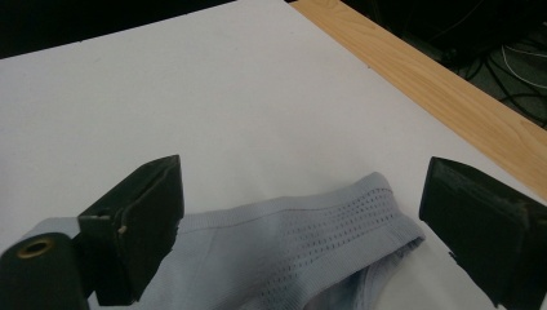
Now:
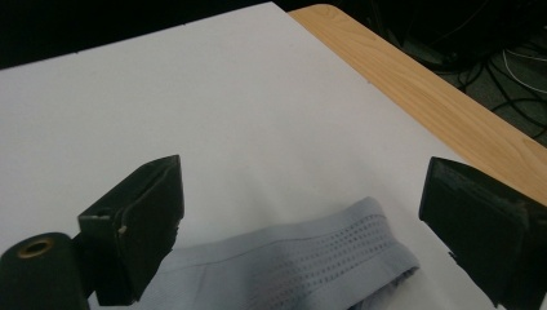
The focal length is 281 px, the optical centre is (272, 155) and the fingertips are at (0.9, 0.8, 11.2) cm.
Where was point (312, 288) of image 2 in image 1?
[320, 254]
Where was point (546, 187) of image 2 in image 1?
[543, 166]
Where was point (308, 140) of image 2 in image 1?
[310, 121]
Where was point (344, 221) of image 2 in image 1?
[351, 194]
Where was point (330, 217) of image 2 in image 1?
[337, 191]
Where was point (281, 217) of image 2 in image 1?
[287, 190]
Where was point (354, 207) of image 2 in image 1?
[361, 181]
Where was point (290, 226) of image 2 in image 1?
[298, 198]
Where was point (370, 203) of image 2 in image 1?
[377, 178]
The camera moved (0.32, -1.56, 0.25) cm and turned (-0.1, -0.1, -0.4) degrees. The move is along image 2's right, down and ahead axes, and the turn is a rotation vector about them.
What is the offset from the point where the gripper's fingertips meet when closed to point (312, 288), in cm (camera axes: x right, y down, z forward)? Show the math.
Same point in image 1: (320, 254)
Lens distortion: small
With the camera's turn undone = (320, 254) rotated by (0.1, 0.1, 0.4) degrees = (320, 254)
Parallax in y = 254 - 288 = -34 px
Pixels from centre = 254 - 155 = 99 px
Depth = (focal length * move down - pixels from centre * move ahead) / parallax = (281 * (-1.56) - 99 * 0.25) / (-34) = (-438.36 - 24.75) / (-34) = -463.11 / (-34) = 13.6 cm
Right of the camera = (x - centre x) * depth / focal length = (312 - 272) * 13.6 / 281 = 1.9 cm
Down from the camera = (y - centre y) * depth / focal length = (288 - 155) * 13.6 / 281 = 6.4 cm
Offset = (right, down, depth) - fingertips = (1.9, 6.4, 13.6) - (0.9, 0.8, 11.2) = (1.0, 5.6, 2.4) cm
Between the fingers? no
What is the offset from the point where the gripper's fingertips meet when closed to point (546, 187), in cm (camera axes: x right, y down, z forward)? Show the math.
Same point in image 1: (543, 166)
Lens distortion: small
With the camera's turn undone = (543, 166) rotated by (0.1, 0.1, 0.4) degrees = (544, 167)
Parallax in y = 167 - 187 = -20 px
Pixels from centre = 167 - 155 = 12 px
Depth = (focal length * move down - pixels from centre * move ahead) / parallax = (281 * (-1.56) - 12 * 0.25) / (-20) = (-438.36 - 3) / (-20) = -441.36 / (-20) = 22.1 cm
Right of the camera ≈ 21.7 cm
Down from the camera ≈ 2.6 cm
Offset = (right, down, depth) - fingertips = (21.7, 2.6, 22.1) - (0.9, 0.8, 11.2) = (20.8, 1.8, 10.9) cm
Between the fingers? no
